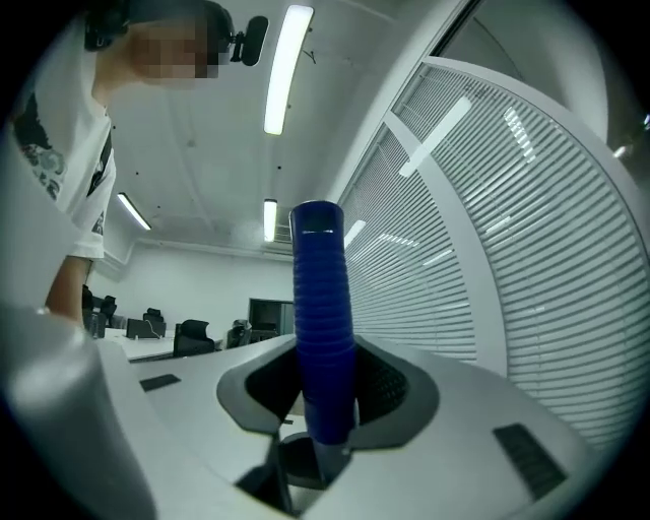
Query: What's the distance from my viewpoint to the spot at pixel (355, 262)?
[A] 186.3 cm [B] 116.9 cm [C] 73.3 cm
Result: B
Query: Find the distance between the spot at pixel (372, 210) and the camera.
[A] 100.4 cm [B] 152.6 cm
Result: A
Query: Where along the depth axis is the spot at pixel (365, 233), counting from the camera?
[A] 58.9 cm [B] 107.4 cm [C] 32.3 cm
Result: B
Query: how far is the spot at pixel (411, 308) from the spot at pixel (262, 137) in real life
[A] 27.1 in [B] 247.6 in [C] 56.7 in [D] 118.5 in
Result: D
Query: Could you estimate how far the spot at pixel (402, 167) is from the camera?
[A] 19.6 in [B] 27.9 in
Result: B
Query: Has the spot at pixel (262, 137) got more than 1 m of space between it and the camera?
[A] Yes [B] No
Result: A
